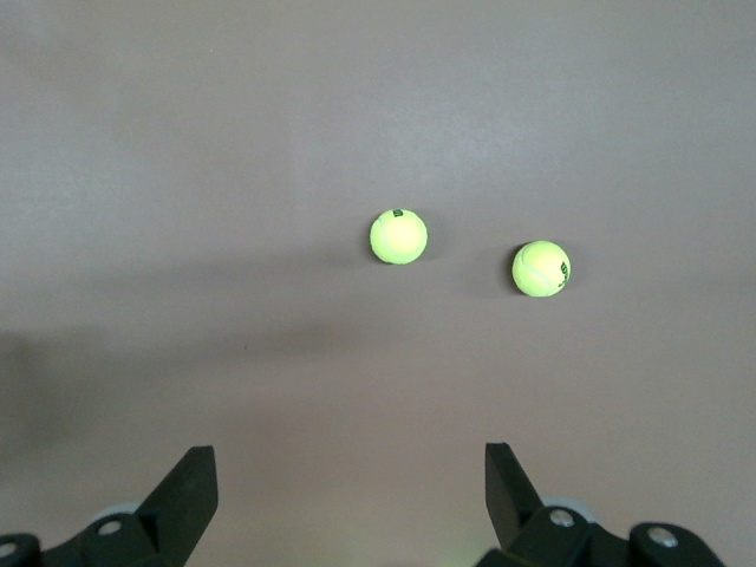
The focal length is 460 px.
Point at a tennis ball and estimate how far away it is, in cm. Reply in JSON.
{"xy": [541, 262], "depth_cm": 53.4}
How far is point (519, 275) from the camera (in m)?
0.55
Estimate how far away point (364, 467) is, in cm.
64.8
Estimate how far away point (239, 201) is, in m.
0.57
